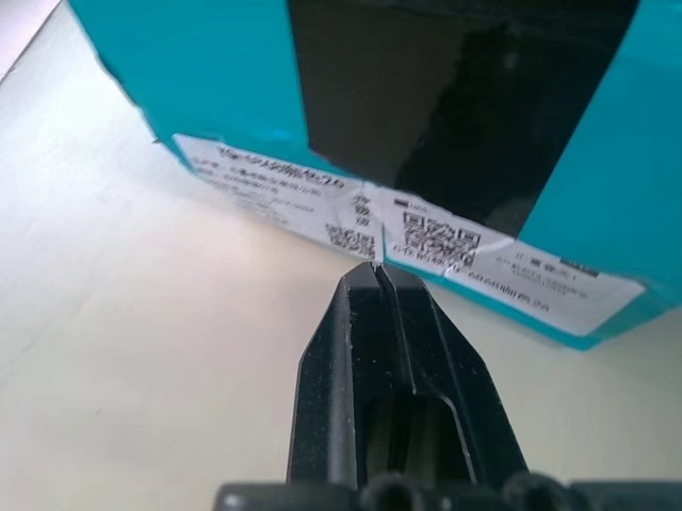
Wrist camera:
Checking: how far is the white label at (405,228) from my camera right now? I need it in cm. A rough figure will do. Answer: 11 cm.
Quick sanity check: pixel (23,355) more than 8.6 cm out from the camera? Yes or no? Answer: Yes.
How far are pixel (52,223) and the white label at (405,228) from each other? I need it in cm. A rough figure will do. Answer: 15 cm.
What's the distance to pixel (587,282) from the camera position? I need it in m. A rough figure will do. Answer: 0.09 m.
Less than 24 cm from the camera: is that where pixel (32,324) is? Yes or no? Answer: Yes.
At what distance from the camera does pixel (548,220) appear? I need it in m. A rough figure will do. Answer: 0.08 m.
